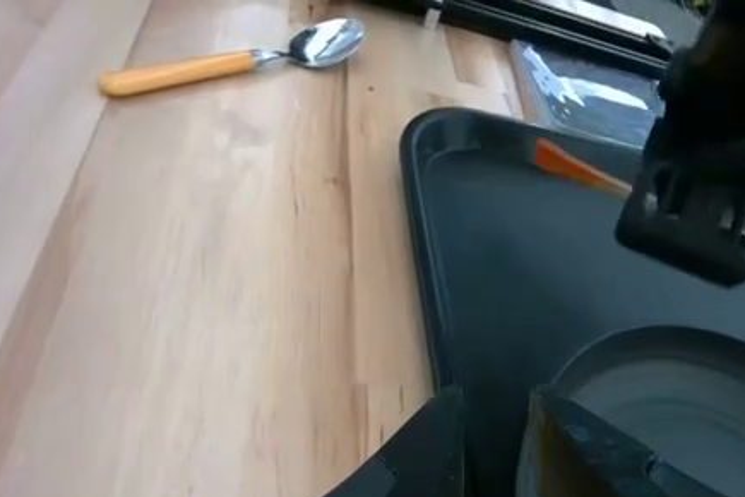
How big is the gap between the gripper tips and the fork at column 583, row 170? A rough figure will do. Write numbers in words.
three hundred forty-eight millimetres
